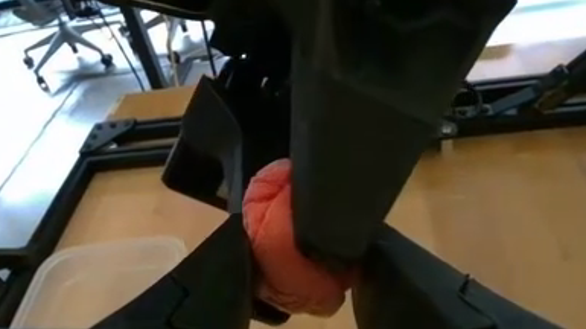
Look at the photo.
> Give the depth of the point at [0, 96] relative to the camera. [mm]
2604 mm
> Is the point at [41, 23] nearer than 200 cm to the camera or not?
no
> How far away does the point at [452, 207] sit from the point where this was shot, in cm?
45.8 cm
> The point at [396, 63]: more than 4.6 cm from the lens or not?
yes
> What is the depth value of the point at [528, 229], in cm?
42.6 cm
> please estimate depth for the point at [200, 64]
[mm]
2318 mm
